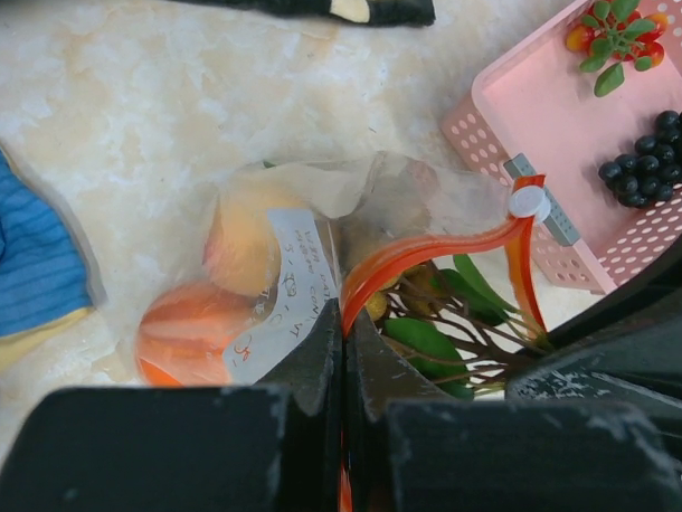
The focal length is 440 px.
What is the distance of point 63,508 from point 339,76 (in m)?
0.39

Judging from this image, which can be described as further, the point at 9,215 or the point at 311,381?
the point at 9,215

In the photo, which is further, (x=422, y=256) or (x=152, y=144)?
(x=152, y=144)

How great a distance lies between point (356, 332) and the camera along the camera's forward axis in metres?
0.11

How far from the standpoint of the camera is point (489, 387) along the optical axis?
7.11 inches

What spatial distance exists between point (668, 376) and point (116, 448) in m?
0.17

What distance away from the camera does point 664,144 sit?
41.6 centimetres

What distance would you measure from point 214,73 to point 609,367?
0.34m

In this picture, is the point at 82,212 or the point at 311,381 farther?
the point at 82,212

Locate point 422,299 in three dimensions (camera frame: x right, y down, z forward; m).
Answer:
(0.034, 0.018, 0.185)

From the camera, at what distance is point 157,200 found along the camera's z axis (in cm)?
34.3

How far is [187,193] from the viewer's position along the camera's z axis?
1.142 feet

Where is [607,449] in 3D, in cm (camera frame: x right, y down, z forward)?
(1.9, 1.4, 3.1)

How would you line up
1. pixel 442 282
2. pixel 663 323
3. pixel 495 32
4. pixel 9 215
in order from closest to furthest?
pixel 663 323 < pixel 442 282 < pixel 9 215 < pixel 495 32

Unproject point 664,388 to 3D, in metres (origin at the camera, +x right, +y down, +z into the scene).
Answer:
(0.111, 0.046, 0.148)

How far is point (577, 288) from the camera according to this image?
0.38 m

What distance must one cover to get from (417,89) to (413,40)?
4.6 cm

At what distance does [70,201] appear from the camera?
33.0cm

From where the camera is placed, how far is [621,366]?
152 millimetres

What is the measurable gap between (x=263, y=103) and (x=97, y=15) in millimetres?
143

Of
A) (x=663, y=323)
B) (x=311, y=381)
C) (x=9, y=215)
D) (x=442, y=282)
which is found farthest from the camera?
(x=9, y=215)

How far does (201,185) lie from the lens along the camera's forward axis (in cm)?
35.1

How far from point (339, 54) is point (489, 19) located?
15.6cm
